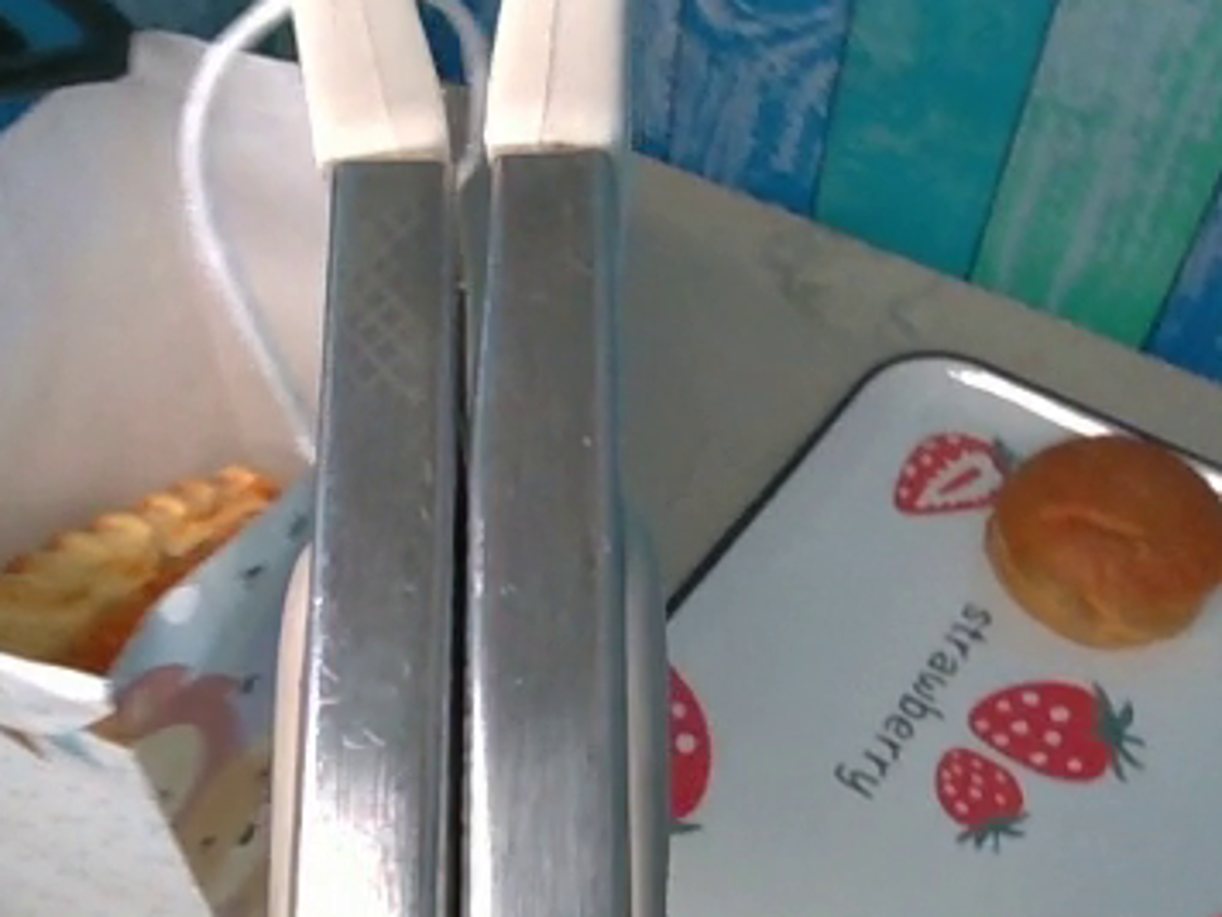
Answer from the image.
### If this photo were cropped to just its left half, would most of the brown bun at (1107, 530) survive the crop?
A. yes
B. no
B.

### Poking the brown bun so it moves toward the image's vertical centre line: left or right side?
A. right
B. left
A.

